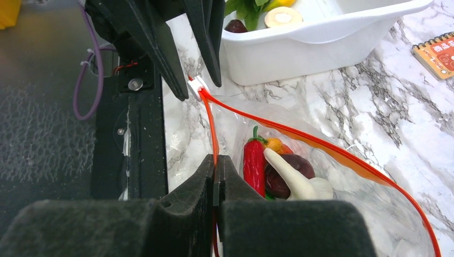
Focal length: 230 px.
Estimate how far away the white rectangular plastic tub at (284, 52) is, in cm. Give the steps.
Real span ≈ 25.6 cm
Edges: (225, 52), (399, 18)
Apparent span = sqrt((399 - 225)^2 + (52 - 18)^2) = 177 px
Depth = focal length * real span / apparent span = 230 * 25.6 / 177 = 33.3 cm
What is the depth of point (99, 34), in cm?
41.1
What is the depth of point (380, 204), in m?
0.34
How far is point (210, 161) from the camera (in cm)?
12.8
